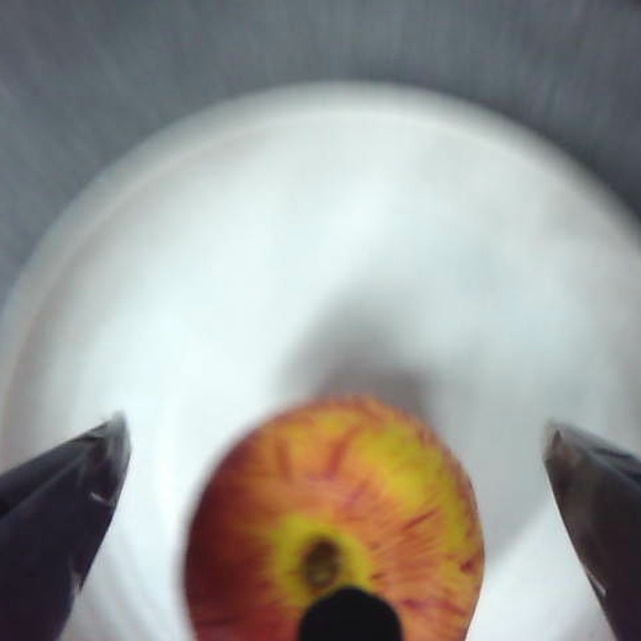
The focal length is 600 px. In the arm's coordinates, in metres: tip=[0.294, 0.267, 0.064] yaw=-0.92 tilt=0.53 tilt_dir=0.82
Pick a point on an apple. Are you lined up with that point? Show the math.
Apple: at (337, 528)
Where the gripper would land: (339, 434)
Gap right in the image ~ 0.001 m
Gap up in the image ~ -0.016 m
Image right, in the arm's axes = (cos(yaw), sin(yaw)) = (cos(-0.92), sin(-0.92)) = (0.606, -0.796)
Image up, in the arm's axes = (-sin(yaw), cos(yaw)) = (0.796, 0.606)
Move = gap right * image right + gap up * image up = 0.001 * (0.606, -0.796) + (-0.016) * (0.796, 0.606) = (-0.012, -0.010) m
Target = tip + move = (0.294, 0.267) + (-0.012, -0.010) = (0.282, 0.257) m
Length of the move = sqrt((-0.012)**2 + (-0.010)**2) = 0.016 m
Lined up (within 0.02 m)? 0.016 < 0.02, so yes
